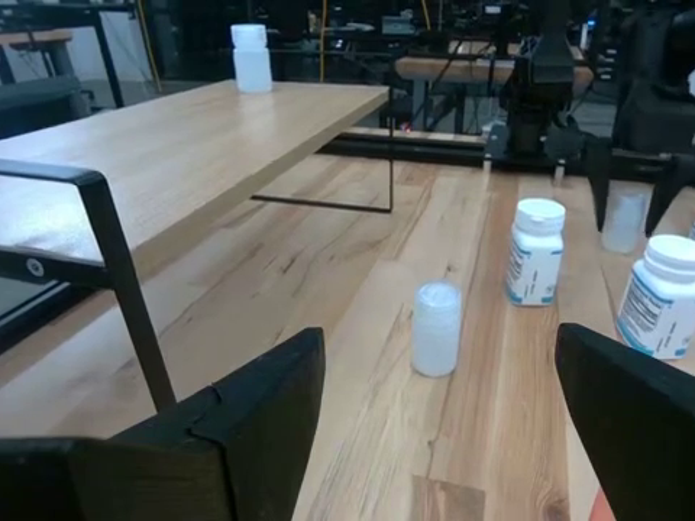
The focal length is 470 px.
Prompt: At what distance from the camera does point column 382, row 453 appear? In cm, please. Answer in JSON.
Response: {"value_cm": 27.4}

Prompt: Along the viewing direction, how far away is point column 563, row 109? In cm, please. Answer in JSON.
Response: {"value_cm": 65.3}

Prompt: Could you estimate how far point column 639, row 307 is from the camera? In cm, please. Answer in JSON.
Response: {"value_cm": 32.3}

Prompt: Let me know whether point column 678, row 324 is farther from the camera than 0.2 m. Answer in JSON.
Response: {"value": true}

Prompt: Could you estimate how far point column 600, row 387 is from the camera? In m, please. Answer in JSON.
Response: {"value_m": 0.081}

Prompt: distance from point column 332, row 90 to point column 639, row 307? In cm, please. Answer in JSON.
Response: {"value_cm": 35.7}

